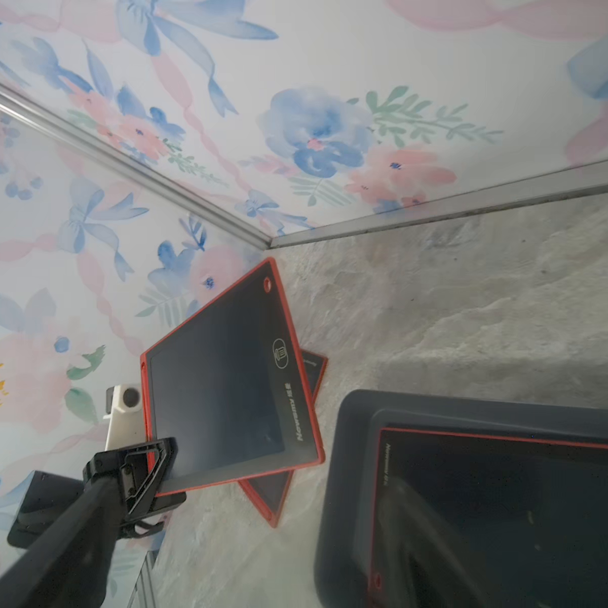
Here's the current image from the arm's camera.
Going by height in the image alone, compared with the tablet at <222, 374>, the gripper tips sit lower.
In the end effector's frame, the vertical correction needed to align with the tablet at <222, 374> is 99 millimetres down.
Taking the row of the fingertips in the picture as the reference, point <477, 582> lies below it.
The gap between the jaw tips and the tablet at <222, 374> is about 209 millimetres.
